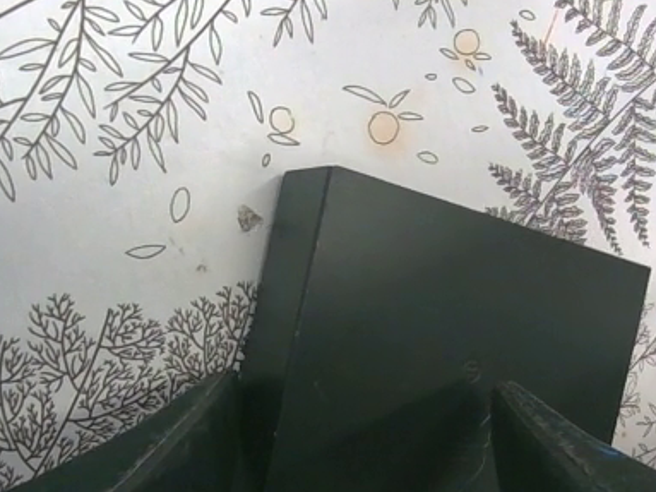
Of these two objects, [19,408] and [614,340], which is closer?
[19,408]

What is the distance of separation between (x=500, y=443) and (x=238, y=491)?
0.056 meters

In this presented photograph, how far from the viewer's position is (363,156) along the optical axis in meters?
0.166

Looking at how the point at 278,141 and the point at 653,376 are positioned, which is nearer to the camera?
the point at 278,141

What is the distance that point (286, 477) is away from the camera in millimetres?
132

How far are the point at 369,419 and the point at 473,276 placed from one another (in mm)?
40

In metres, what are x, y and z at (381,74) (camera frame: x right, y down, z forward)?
(0.013, -0.041, 0.167)

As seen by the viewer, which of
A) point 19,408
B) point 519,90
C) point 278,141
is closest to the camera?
point 19,408

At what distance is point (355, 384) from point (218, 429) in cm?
3.0

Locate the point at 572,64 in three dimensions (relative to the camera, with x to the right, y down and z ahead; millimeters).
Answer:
(70, -52, 193)

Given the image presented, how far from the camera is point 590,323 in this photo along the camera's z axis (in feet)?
0.552

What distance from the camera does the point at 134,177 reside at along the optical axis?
14.4cm

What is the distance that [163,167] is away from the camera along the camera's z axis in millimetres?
147

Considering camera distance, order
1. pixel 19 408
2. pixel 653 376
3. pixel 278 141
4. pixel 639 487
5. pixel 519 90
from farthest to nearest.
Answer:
pixel 653 376 > pixel 519 90 > pixel 278 141 > pixel 19 408 > pixel 639 487

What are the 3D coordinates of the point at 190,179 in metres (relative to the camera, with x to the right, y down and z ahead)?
(-0.029, -0.014, 0.149)

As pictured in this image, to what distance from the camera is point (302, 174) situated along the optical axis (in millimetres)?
147

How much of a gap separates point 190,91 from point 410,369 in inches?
2.98

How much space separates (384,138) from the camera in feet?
0.553

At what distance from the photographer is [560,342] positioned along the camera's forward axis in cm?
16.4

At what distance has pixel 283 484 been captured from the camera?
131 mm

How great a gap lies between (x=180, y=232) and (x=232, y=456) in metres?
0.049

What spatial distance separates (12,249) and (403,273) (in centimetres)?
7.8

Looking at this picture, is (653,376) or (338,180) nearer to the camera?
(338,180)
